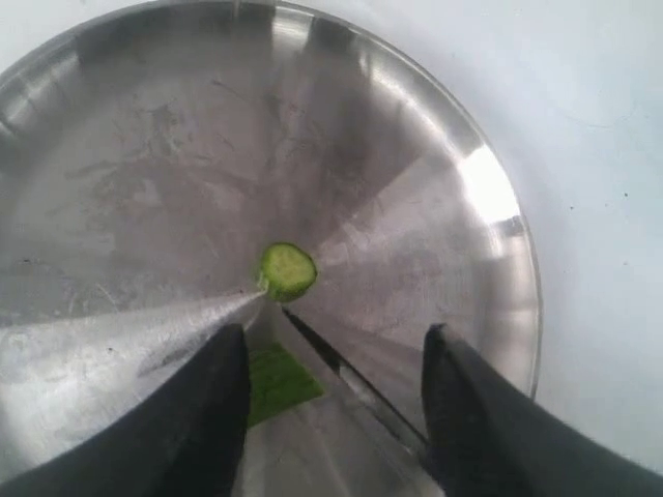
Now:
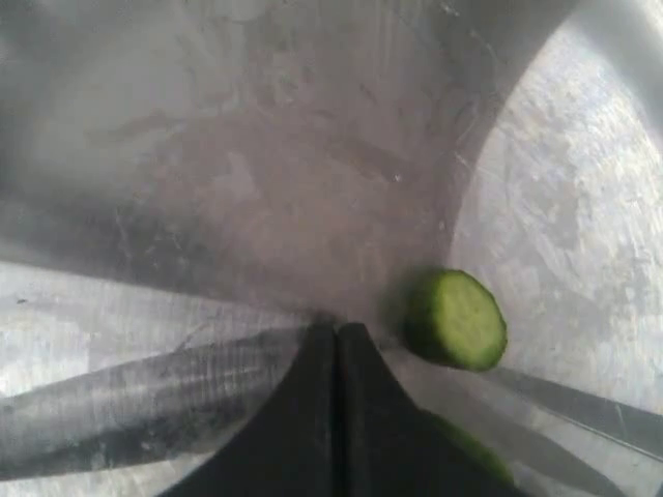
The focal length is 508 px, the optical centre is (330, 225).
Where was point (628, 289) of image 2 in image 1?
[413, 257]
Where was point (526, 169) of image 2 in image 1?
[337, 186]
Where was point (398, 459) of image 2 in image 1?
on the gripper
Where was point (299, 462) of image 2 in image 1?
on the gripper
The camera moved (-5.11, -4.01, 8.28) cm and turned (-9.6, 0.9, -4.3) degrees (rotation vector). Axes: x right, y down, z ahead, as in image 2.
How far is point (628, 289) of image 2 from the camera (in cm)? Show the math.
Match in image 1: (413, 257)
Lens distortion: small
Without the rotation = (413, 257) rotated by (9.6, -0.9, 4.3) degrees = (406, 178)
Shift in x = 406 − 628 = -222 px
Pixels from centre = 406 − 330 = 76 px
Depth = (focal length × move right − pixels from centre × move ahead) ÷ shift = (508 × (-5.11) − 76 × 8.28) ÷ (-222) = (-2595.88 − 629.28) ÷ (-222) = -3225.16 ÷ (-222) = 14.5 cm
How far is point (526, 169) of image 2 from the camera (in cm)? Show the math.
Match in image 1: (337, 186)
Lens distortion: small
Without the rotation = (337, 186) rotated by (9.6, -0.9, 4.3) degrees = (335, 99)
Shift in x = 335 − 526 = -191 px
Pixels from centre = 335 − 330 = 5 px
Depth = (focal length × move right − pixels from centre × move ahead) ÷ shift = (508 × (-5.11) − 5 × 8.28) ÷ (-191) = (-2595.88 − 41.4) ÷ (-191) = -2637.28 ÷ (-191) = 13.8 cm
